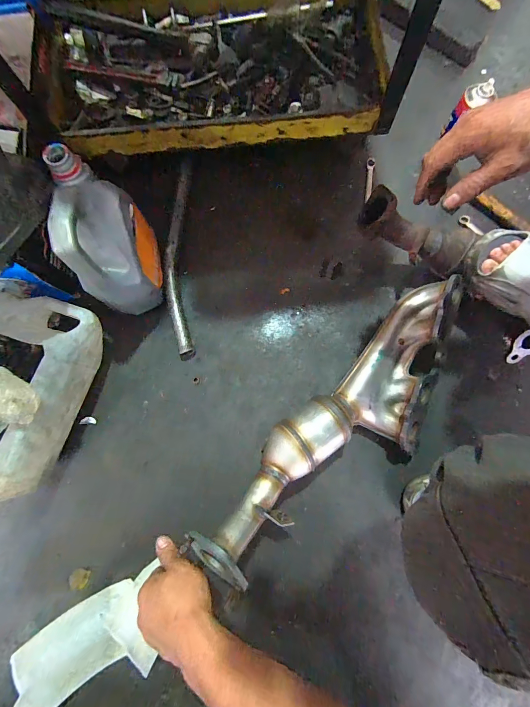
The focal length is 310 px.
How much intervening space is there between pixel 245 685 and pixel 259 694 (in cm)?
1.3

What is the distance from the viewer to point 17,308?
573mm

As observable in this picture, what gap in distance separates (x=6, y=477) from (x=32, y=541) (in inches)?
8.01

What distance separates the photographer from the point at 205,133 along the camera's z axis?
25.00 inches

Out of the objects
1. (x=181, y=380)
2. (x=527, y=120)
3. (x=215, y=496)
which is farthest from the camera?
(x=181, y=380)

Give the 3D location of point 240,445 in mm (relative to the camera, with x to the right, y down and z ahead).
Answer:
(-49, 183, 622)

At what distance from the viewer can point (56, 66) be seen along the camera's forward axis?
25.70 inches

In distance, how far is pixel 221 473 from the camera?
23.59 inches

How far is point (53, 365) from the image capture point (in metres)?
0.517

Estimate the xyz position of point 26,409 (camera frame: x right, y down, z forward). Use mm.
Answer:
(-380, 89, 499)

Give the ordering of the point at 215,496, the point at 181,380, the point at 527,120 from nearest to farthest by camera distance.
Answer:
the point at 527,120 → the point at 215,496 → the point at 181,380

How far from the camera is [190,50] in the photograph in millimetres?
684

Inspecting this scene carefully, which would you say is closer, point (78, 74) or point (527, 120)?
point (527, 120)

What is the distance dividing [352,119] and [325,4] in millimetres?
326

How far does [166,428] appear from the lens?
63.8cm

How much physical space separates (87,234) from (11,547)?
614 mm

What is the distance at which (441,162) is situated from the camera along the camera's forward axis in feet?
1.109

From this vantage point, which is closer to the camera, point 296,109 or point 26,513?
point 26,513

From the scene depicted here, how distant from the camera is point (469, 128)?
317 millimetres

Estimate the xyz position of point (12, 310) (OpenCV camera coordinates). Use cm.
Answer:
(-45.8, -7.8, 56.7)

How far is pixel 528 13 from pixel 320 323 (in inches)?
55.30

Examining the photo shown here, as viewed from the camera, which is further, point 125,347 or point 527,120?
point 125,347

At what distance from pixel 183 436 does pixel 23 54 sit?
35.89 inches
